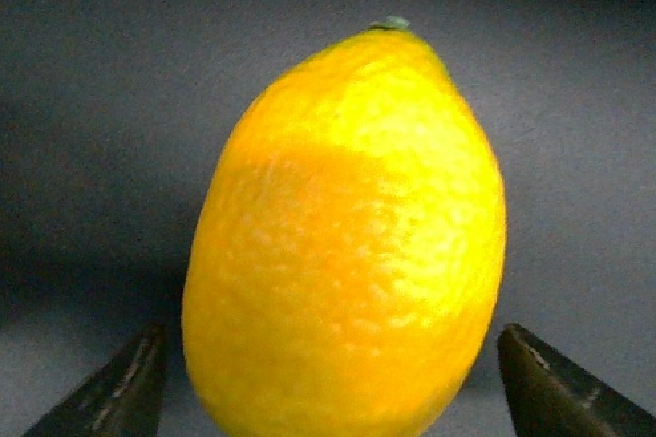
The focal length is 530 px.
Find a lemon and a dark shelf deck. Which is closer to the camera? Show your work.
Lemon: pixel (345, 250), depth ≈ 7.1 cm
Dark shelf deck: pixel (21, 98), depth ≈ 13.3 cm
Compare the depths: 7.1 < 13.3
Closer: lemon
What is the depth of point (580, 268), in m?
0.14
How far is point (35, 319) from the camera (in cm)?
13.4
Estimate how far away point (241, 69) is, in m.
0.13
